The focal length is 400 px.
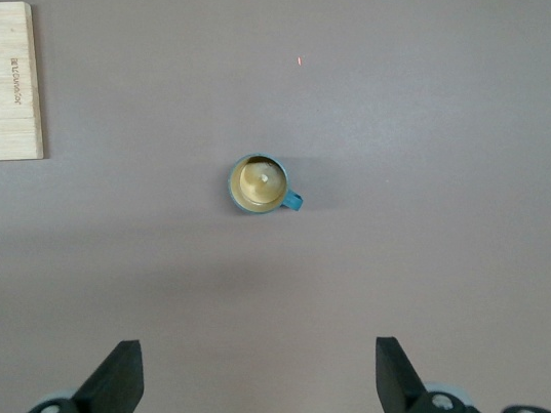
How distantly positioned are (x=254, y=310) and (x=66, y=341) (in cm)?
32.5

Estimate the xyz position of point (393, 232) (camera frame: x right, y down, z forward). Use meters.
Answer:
(0.187, 0.040, 0.624)

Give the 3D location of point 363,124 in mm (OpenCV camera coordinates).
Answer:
(136, -127, 609)

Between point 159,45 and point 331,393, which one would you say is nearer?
point 159,45

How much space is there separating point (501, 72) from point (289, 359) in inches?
22.12

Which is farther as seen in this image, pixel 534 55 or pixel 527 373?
pixel 527 373

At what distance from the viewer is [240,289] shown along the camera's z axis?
25.52 inches

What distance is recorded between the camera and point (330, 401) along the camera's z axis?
66.1 centimetres

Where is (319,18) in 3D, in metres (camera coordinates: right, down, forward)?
(0.067, -0.285, 0.595)

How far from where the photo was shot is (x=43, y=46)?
623 mm

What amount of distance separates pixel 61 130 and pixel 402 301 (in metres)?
0.612

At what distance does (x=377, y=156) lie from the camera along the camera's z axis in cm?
61.3

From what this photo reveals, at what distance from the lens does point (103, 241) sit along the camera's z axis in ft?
2.139

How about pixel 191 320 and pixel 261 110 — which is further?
pixel 191 320

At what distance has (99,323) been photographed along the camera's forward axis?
2.193 ft

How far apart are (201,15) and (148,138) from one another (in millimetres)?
207

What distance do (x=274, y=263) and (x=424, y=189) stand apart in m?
0.264

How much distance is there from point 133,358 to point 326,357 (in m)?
0.560

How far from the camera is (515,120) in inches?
23.42

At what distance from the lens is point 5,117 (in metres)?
0.619

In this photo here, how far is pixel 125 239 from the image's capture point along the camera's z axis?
65.0 cm
